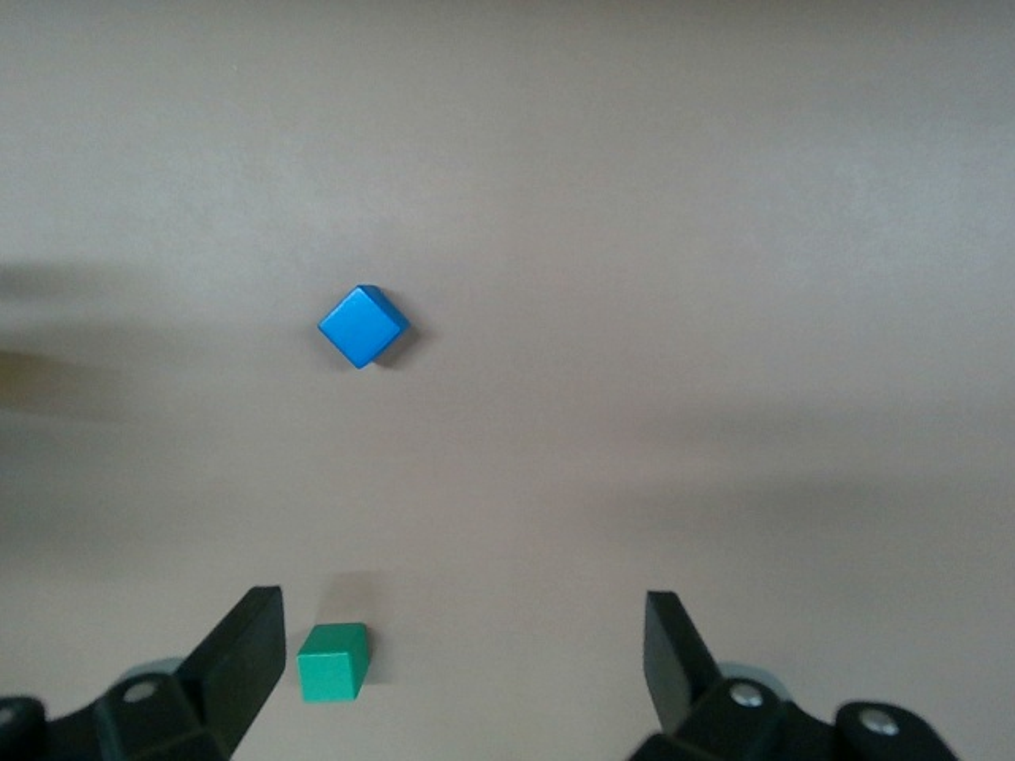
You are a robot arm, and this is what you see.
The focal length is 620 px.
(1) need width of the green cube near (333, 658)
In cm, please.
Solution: ~6.4 cm.
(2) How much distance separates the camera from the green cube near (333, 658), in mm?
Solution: ~552 mm.
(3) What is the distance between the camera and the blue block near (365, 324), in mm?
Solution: ~491 mm.
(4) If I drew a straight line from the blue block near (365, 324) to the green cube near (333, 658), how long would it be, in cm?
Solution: ~30.6 cm.
